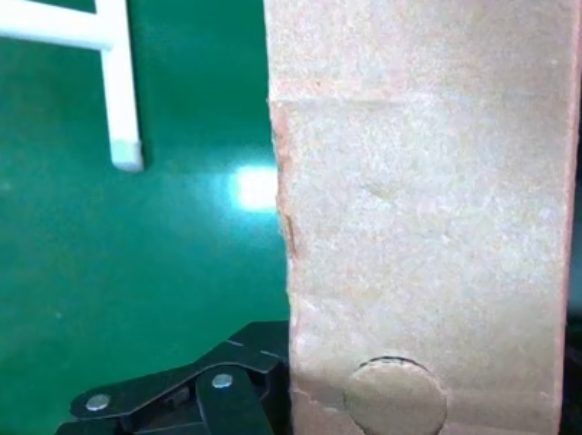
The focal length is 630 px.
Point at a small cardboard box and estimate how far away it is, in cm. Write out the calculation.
Location: (426, 289)
Edges: (288, 251), (569, 251)
Apparent span = 569 - 288 = 281 px
Real span ≈ 5.3 cm
Distance from the camera = focal length × real span / apparent span = 630 × 5.3 / 281 = 11.9 cm
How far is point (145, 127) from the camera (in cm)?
147.3
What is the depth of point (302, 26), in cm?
11.2
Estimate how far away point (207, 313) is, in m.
1.566
